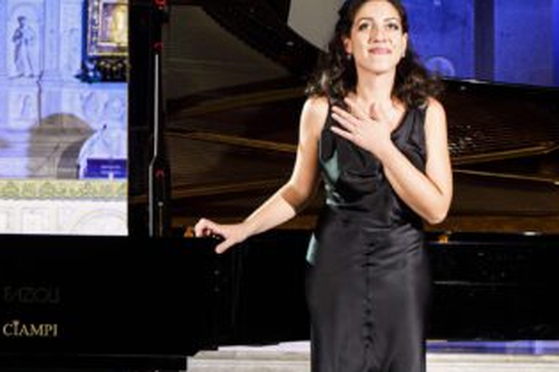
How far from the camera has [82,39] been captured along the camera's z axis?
13.6 meters

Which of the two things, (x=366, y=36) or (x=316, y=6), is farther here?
(x=316, y=6)

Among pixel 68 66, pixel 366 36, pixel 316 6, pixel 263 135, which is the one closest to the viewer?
pixel 366 36

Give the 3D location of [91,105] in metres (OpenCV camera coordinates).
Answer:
(-2.09, -0.90, 13.51)

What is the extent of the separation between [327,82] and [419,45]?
8.98 m

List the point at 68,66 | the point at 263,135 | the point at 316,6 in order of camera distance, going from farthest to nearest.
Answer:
the point at 316,6
the point at 68,66
the point at 263,135

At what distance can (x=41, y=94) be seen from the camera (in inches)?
529

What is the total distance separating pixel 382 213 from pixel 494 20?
7742 mm

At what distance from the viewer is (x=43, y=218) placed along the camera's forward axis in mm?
7835

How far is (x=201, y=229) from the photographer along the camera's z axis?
335 centimetres

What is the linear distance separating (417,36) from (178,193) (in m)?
8.27

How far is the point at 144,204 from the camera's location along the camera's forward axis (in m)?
3.60

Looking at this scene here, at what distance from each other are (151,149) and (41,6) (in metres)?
10.3

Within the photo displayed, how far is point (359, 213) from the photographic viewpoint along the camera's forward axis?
10.2 ft

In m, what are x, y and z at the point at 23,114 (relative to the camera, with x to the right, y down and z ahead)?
(-2.83, -0.80, 13.42)

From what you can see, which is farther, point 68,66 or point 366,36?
point 68,66

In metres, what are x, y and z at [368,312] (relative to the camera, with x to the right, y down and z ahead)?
(0.22, 0.32, 3.12)

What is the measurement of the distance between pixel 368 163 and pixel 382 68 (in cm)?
24

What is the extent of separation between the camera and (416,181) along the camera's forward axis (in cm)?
301

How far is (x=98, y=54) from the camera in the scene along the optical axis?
1358 centimetres

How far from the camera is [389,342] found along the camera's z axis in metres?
3.13

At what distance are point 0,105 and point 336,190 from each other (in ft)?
35.4

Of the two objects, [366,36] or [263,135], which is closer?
[366,36]
